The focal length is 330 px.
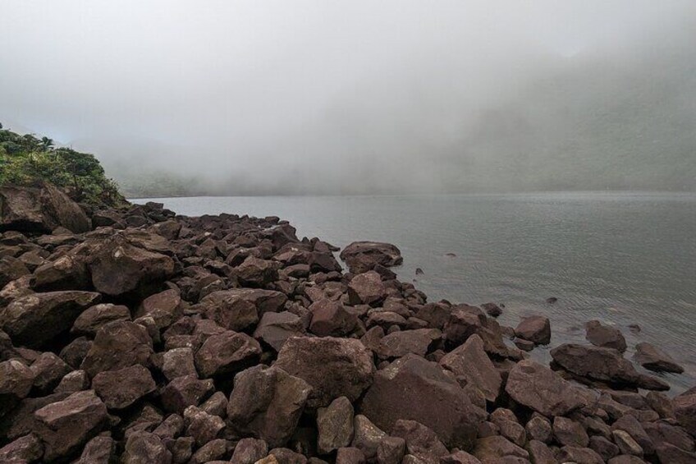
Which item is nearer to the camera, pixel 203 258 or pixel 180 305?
pixel 180 305

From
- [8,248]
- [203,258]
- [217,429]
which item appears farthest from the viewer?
[203,258]

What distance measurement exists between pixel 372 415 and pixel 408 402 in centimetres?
72

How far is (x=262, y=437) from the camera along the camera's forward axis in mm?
5324

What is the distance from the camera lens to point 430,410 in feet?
20.5

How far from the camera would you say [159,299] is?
970 cm

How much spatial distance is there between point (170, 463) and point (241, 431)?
1.03 metres

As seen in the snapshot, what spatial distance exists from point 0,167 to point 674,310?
40.7 m

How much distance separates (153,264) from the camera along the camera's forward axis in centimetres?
1034

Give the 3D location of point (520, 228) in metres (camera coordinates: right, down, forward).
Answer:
(26.47, -0.50, 50.97)

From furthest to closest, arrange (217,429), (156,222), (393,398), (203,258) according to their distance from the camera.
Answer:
(156,222)
(203,258)
(393,398)
(217,429)

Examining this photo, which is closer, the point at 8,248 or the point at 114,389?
the point at 114,389

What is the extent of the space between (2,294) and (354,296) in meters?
11.2

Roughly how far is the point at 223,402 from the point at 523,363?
24.4ft

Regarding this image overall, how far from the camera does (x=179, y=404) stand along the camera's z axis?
5891mm

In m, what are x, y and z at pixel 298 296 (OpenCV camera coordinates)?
(-2.21, 2.85, 14.81)

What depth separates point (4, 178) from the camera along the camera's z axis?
2036cm

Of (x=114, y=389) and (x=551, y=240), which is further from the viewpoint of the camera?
(x=551, y=240)

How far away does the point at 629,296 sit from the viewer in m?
20.1

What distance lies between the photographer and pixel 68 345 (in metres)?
7.02

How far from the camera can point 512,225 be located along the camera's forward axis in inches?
2172

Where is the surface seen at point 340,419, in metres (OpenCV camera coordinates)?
(-0.13, 3.22, 5.72)

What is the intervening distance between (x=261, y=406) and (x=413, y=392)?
2.86 metres
